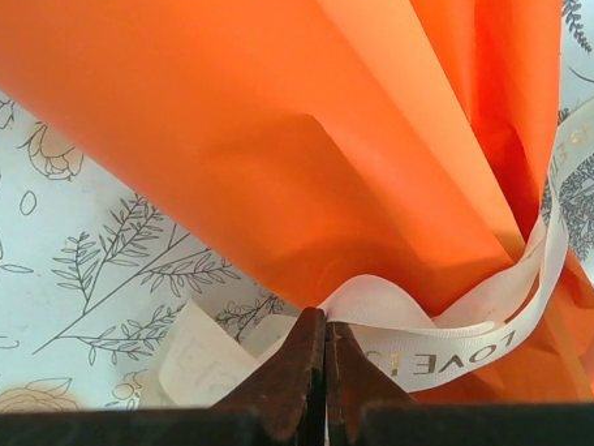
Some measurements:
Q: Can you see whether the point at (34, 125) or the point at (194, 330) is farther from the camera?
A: Checking the point at (34, 125) against the point at (194, 330), the farther from the camera turns out to be the point at (194, 330).
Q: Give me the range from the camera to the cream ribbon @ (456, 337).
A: Relative to the camera, the cream ribbon @ (456, 337) sits at a depth of 145 mm.
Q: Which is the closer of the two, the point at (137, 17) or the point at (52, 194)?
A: In the depth comparison of the point at (137, 17) and the point at (52, 194), the closer one is the point at (137, 17).
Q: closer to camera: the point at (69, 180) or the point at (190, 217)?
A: Checking the point at (69, 180) against the point at (190, 217), the one with less depth is the point at (190, 217).
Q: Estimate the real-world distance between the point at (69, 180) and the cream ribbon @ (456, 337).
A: A straight line from the point at (69, 180) to the cream ribbon @ (456, 337) would be 133 mm long.
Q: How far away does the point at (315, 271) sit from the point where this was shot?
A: In this image, the depth of the point at (315, 271) is roughly 156 mm.
